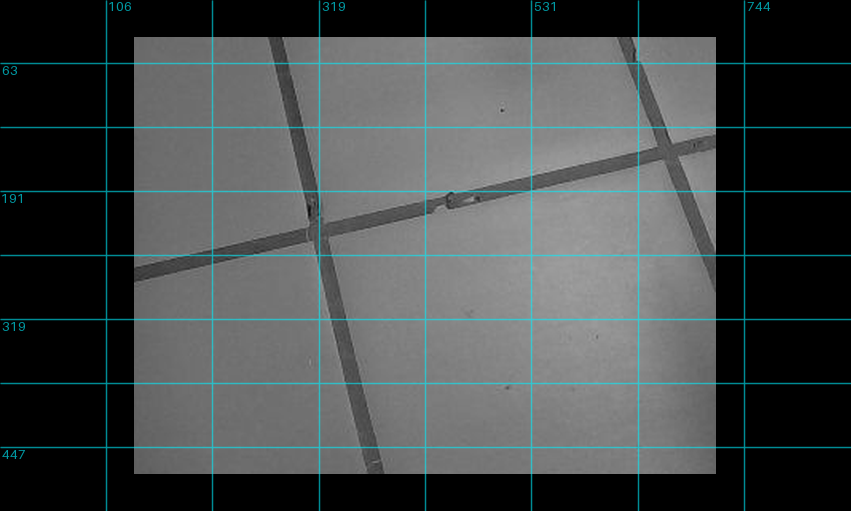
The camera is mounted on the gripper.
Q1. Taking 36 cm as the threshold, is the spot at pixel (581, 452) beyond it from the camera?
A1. Yes

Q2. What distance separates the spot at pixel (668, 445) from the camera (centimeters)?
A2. From the lens, the spot at pixel (668, 445) is about 47.4 cm away.

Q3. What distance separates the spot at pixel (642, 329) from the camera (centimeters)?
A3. The estimated depth of the spot at pixel (642, 329) from the camera is 49.5 cm.

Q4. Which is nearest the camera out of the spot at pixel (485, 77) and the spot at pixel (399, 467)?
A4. Of the spot at pixel (485, 77) and the spot at pixel (399, 467), the lower depth value goes to the spot at pixel (399, 467).

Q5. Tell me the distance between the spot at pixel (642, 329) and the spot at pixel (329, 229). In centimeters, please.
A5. The vector from the spot at pixel (642, 329) to the spot at pixel (329, 229) has a length of 21.3 cm.

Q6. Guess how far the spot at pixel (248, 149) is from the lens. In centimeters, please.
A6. The distance from the camera to the spot at pixel (248, 149) comes out to 51.0 cm.

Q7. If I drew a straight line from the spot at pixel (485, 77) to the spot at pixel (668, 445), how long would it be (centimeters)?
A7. The distance of the spot at pixel (485, 77) from the spot at pixel (668, 445) is about 27.5 cm.

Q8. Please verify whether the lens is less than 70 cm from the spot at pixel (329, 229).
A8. Yes

